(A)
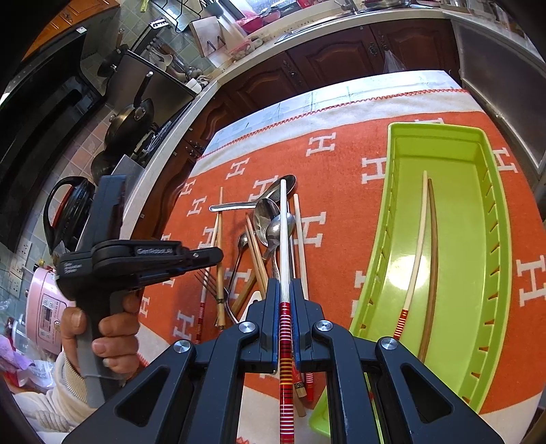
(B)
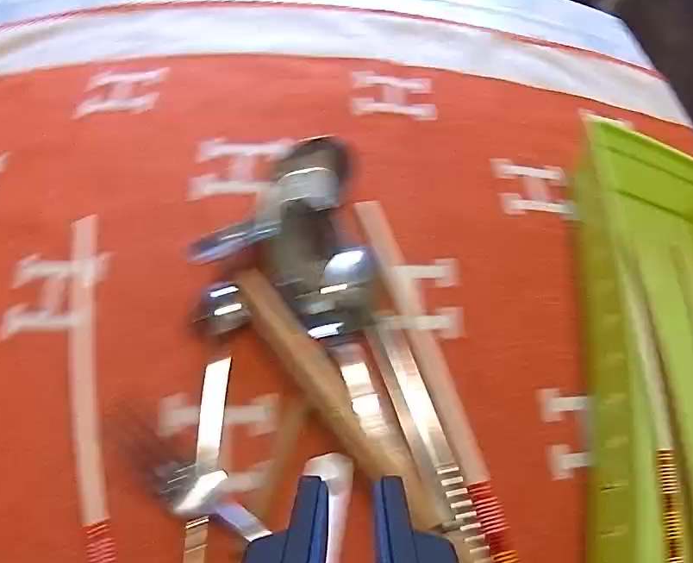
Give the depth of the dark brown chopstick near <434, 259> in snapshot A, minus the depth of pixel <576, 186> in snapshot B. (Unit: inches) -6.0 inches.
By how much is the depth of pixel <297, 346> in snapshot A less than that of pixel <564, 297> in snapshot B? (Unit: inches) 7.7 inches.
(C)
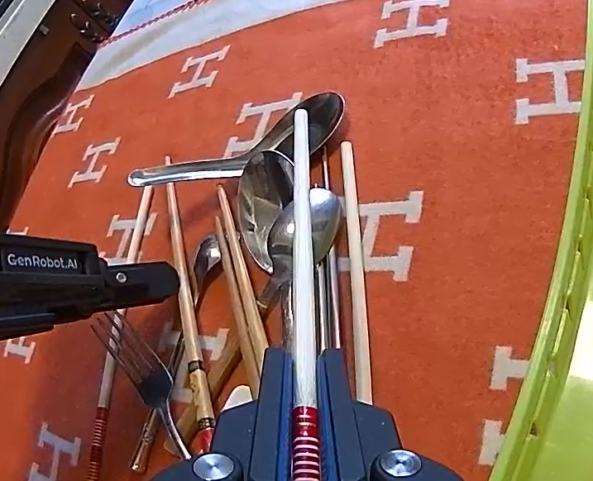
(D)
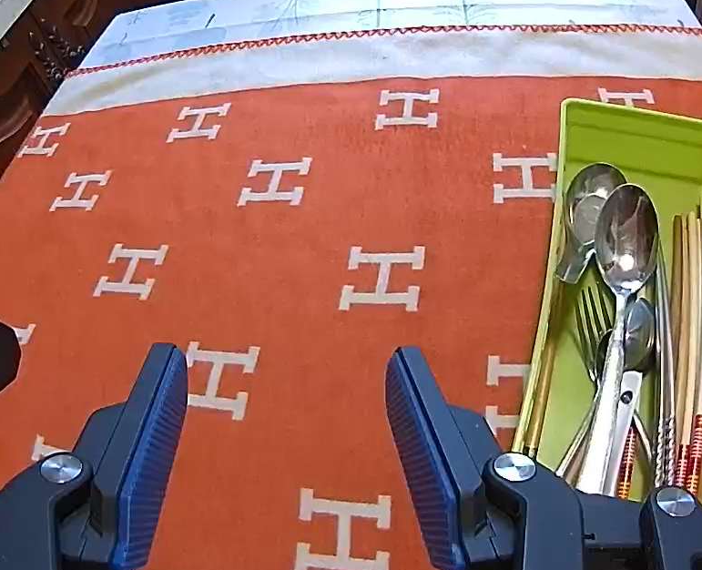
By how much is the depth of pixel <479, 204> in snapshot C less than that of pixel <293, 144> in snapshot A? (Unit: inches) 4.9 inches.
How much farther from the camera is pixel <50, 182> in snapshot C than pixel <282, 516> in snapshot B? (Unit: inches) 9.0 inches.
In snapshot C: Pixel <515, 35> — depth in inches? 9.4 inches.
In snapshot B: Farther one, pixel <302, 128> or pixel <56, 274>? Pixel <302, 128>.
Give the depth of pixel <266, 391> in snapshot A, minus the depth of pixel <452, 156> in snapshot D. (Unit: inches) -7.9 inches.
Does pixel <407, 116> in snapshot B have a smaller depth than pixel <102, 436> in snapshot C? No.
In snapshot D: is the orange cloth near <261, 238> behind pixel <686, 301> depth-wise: Yes.
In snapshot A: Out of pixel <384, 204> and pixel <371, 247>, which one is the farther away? Pixel <371, 247>.
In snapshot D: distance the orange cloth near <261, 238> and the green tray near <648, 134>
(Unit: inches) 10.4 inches.
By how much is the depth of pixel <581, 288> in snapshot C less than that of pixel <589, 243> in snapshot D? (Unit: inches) 5.3 inches.
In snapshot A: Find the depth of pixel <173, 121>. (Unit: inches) 27.7 inches.
